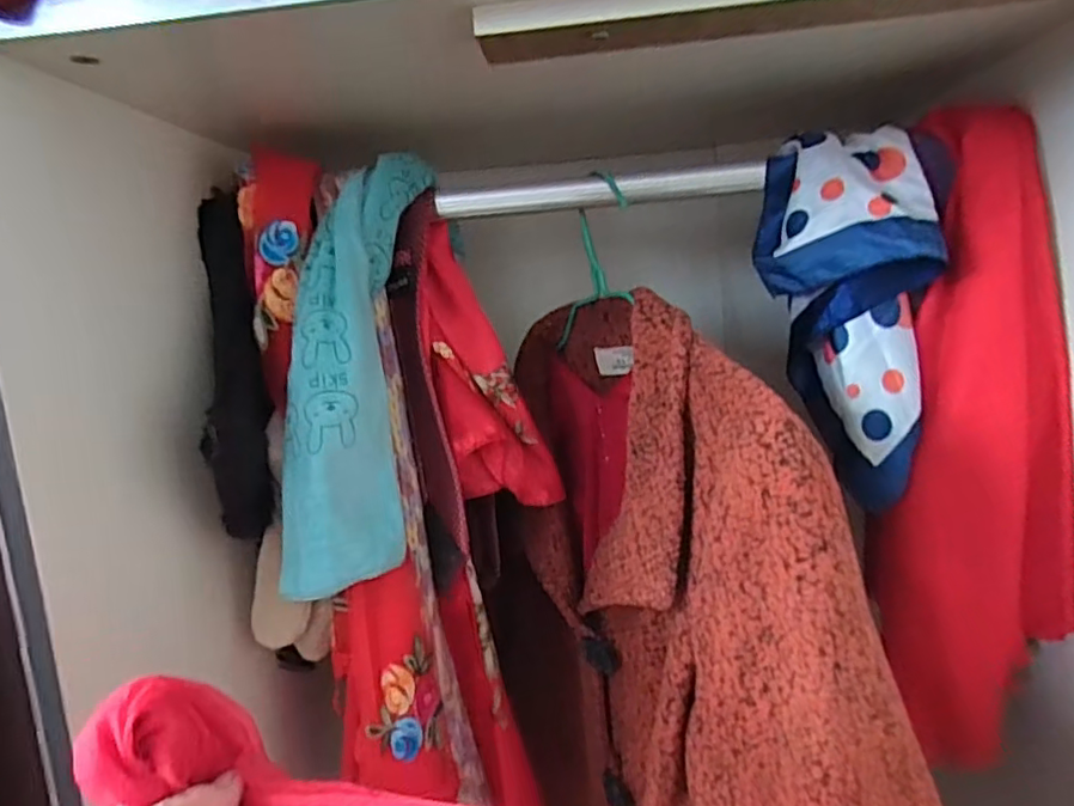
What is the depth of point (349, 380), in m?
0.494
